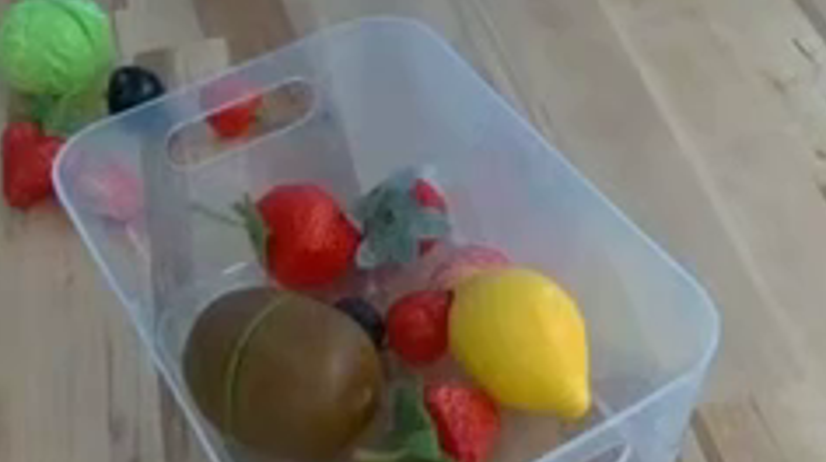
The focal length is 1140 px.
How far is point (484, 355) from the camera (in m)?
0.334
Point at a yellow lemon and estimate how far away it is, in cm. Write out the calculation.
Pixel: (516, 316)
Edges: (519, 267), (519, 407)
Span in the image = 407 - 267 = 140 px
Actual span ≈ 4.1 cm
Depth = focal length × actual span / span in the image = 1140 × 4.1 / 140 = 33.4 cm
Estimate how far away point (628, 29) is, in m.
0.538
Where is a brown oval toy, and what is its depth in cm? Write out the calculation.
Pixel: (281, 362)
Edges: (257, 445), (306, 298)
Span in the image = √((306 - 257)² + (445 - 298)²) = 155 px
Actual span ≈ 4.8 cm
Depth = focal length × actual span / span in the image = 1140 × 4.8 / 155 = 35.3 cm
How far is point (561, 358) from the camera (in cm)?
32.9
